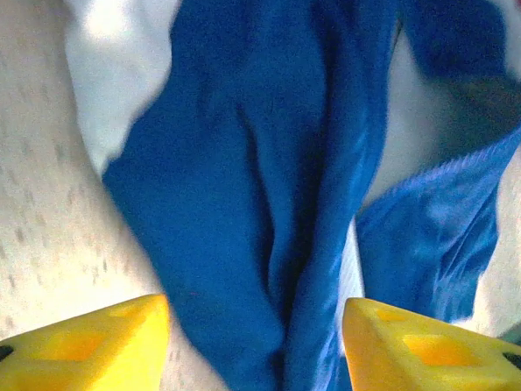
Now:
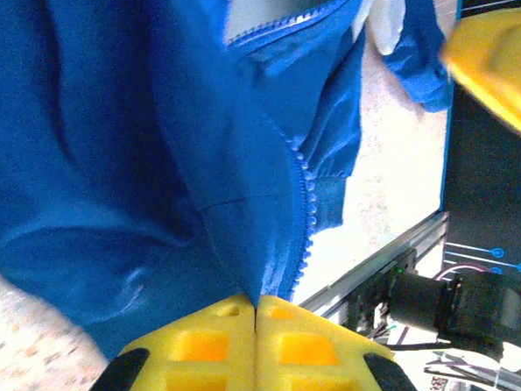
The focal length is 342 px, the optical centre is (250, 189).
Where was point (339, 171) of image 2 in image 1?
[474, 268]
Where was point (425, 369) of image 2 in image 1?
out of view
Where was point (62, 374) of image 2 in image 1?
out of view
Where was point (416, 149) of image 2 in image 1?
out of view
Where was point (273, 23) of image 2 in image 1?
[425, 176]
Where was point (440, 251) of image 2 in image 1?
out of view
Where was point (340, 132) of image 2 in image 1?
[477, 242]
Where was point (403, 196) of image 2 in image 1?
out of view
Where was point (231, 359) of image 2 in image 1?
on the gripper
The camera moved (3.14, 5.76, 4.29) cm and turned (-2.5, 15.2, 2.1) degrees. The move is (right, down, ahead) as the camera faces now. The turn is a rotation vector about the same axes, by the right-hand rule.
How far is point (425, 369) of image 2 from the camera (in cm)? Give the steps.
In image 1: out of view, so can't triangulate
Estimated depth ≈ 66.3 cm
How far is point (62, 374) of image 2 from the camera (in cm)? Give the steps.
In image 1: out of view, so can't triangulate
Estimated depth ≈ 14.2 cm
